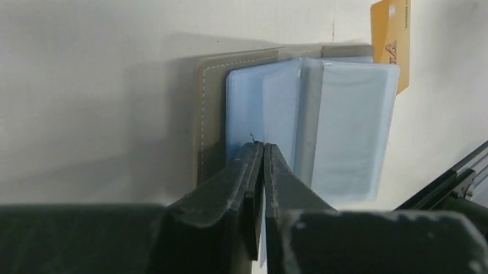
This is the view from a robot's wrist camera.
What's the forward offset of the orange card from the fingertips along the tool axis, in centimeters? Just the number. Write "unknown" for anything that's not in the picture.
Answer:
12.9
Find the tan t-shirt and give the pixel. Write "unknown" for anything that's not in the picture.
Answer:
unknown
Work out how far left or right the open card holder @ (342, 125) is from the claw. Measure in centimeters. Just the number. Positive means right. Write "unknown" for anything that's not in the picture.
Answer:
4.5
